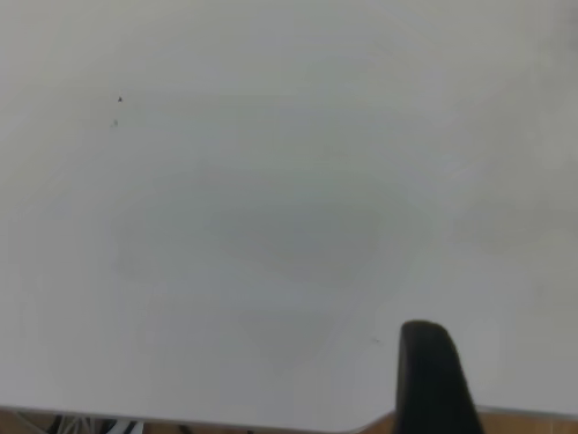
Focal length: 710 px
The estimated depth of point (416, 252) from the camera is 500 mm.
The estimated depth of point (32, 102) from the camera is 544 mm.
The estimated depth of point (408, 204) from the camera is 517 mm.
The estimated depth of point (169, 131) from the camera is 537 mm.
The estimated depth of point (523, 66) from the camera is 572 mm.
